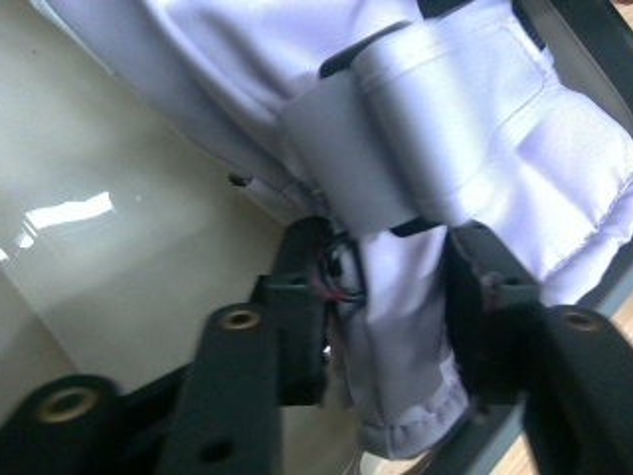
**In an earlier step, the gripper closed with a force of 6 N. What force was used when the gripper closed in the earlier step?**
6 N

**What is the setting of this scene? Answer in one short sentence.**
The scene is in and around a shallow, shiny beige container with a dark rim.

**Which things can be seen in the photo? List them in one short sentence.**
There is a pale fabric item with wide straps, a shiny beige container with a dark rim, and a black gripper with some thin wires.

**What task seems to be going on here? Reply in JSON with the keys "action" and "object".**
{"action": "grasping", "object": "pale fabric item"}

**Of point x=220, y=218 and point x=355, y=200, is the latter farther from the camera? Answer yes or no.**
No

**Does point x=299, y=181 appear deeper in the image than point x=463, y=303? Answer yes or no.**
Yes

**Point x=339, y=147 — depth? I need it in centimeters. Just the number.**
9.1

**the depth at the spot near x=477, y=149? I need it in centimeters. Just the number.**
9.0

